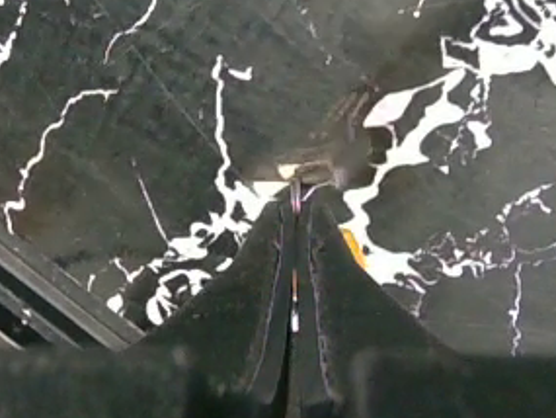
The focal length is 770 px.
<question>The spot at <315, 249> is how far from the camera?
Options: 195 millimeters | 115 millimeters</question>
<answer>115 millimeters</answer>
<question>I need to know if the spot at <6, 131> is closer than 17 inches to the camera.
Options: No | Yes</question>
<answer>Yes</answer>
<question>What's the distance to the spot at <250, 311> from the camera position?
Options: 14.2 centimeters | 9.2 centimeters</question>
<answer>9.2 centimeters</answer>
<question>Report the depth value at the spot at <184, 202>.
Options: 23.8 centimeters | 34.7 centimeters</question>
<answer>23.8 centimeters</answer>
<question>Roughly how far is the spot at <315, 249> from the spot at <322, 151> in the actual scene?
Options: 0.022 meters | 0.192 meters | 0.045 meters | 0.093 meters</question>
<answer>0.093 meters</answer>
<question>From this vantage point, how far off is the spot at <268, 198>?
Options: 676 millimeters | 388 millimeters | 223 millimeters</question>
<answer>223 millimeters</answer>
